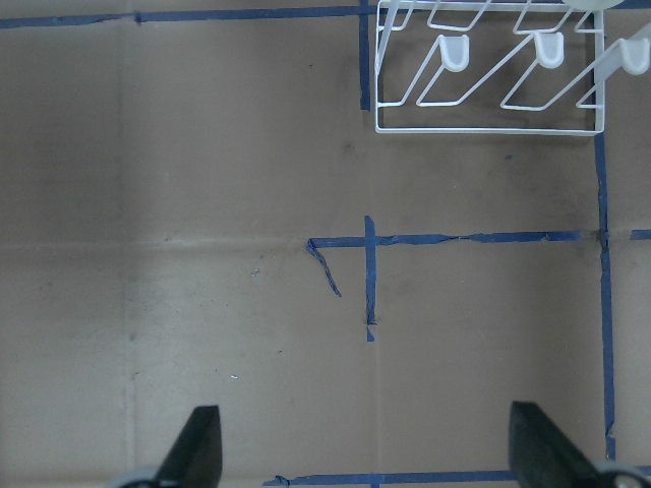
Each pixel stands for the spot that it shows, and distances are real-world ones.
How far would I have to move to get from the spot at column 328, row 195 to the spot at column 332, row 313 in a straight line? about 121 millimetres
How far would I have to move to get from the spot at column 486, row 250 to the spot at column 427, row 406 in a straight line? about 169 millimetres
How far would I have to move to get from the spot at column 35, row 78 to the spot at column 61, row 196 in a straight line? about 127 millimetres
Give the depth of the spot at column 61, row 196 relative to the camera. about 486 millimetres
